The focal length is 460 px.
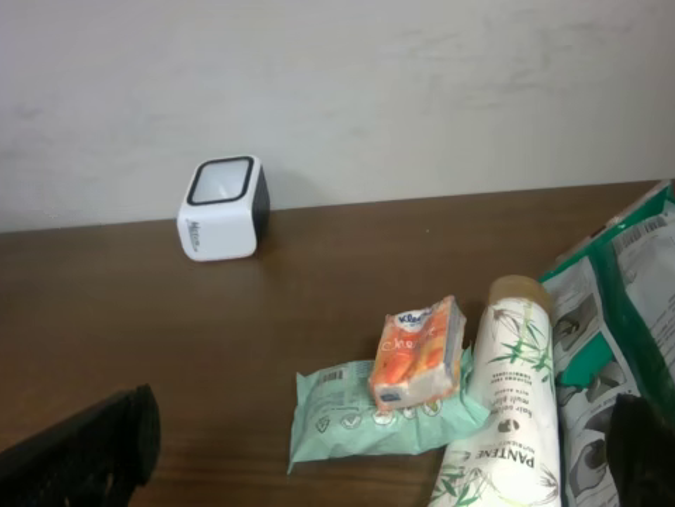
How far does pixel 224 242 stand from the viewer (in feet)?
1.753

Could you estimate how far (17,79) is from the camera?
624 millimetres

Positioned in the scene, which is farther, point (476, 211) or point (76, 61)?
point (76, 61)

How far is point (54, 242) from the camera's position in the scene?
2.250 ft

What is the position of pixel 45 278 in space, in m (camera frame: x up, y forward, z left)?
(-0.030, 0.586, 0.357)

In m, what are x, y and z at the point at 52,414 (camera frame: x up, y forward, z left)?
(-0.125, 0.369, 0.220)

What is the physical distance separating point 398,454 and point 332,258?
10.35 inches

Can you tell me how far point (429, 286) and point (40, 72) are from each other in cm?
57.1

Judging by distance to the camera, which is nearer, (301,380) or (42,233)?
(301,380)

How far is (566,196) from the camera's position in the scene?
545 mm

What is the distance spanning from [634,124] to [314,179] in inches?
15.97

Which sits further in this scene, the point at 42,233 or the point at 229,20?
the point at 42,233

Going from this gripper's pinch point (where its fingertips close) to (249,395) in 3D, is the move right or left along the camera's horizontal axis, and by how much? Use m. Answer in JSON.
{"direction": "left", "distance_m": 0.072}

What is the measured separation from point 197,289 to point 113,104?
0.302 m

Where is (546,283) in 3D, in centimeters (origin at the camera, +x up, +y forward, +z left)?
(-2.5, 36.8, -17.4)

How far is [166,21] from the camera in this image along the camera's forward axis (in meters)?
0.555

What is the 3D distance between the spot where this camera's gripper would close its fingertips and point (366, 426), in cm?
18.2

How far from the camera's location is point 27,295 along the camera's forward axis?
1.822 feet

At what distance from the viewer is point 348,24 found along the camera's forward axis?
52.1 centimetres

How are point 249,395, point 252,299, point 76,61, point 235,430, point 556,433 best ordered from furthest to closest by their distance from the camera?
1. point 76,61
2. point 252,299
3. point 249,395
4. point 235,430
5. point 556,433

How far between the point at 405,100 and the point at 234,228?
0.841 feet

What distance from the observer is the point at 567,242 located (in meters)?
0.455

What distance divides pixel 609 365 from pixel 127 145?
2.074 ft

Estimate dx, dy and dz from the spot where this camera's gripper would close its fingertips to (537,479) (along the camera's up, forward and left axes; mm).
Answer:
(-77, 122, -92)

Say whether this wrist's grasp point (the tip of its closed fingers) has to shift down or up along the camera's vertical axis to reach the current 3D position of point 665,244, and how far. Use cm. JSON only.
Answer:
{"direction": "up", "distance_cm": 4.0}

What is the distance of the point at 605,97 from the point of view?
0.510 metres

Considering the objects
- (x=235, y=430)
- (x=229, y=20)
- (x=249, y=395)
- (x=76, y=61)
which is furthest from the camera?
(x=76, y=61)
